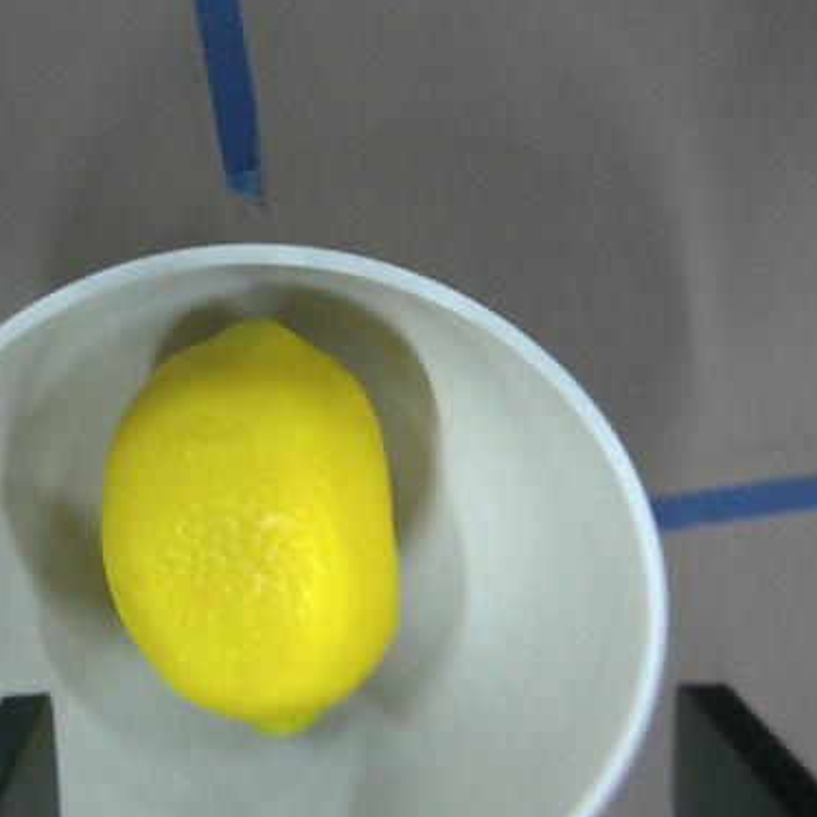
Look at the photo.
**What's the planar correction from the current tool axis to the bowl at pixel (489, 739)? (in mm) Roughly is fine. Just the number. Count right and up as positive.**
[34, -38]

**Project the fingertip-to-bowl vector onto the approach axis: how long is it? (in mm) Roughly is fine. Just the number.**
65

